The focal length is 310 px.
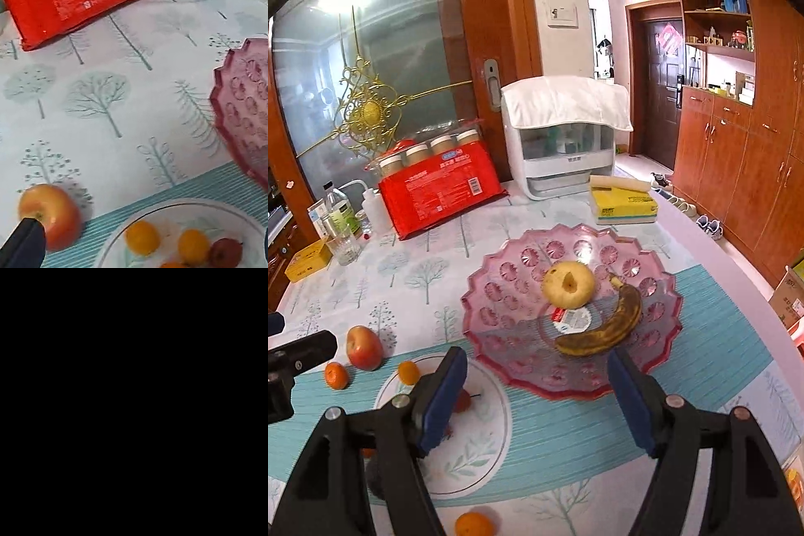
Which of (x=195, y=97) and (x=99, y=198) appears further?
(x=195, y=97)

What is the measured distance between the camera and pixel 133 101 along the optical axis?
421 millimetres

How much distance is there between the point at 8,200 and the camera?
0.347m

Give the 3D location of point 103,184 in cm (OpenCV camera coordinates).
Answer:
(-3.5, 5.7, 35.2)

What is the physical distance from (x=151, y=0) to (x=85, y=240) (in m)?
0.458

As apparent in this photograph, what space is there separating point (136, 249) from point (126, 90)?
227mm

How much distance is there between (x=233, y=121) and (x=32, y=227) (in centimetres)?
27.2

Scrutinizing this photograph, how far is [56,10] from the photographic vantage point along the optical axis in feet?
1.559

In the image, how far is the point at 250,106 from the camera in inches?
14.53

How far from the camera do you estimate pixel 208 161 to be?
0.359 meters

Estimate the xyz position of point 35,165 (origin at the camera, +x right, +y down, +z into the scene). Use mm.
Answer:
(-122, 39, 373)

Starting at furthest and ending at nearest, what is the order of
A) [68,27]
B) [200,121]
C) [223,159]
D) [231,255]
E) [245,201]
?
[68,27], [200,121], [223,159], [245,201], [231,255]

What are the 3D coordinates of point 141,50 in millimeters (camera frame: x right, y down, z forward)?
(12, -131, 483)

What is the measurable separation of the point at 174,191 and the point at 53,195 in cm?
13.2

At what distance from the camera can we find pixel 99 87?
441mm

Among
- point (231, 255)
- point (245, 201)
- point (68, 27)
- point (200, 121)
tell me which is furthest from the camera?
point (68, 27)

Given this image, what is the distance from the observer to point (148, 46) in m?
0.487

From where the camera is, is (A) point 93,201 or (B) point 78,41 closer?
(A) point 93,201

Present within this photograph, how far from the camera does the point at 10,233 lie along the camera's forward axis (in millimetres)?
323

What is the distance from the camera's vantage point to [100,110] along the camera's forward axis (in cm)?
41.7

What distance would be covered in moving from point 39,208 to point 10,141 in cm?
15.2

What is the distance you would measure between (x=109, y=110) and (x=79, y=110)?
0.135ft
